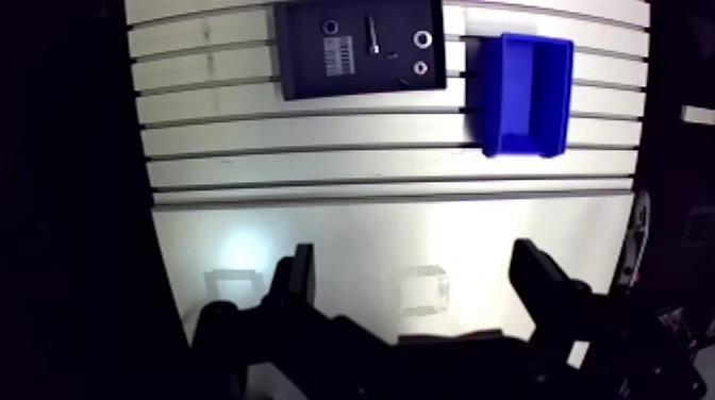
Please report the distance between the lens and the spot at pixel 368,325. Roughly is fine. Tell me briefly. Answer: I'd say 26in.
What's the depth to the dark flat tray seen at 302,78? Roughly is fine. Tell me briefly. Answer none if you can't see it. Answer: 20in from the camera.
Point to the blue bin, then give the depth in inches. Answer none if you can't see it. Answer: 485,95, 20in
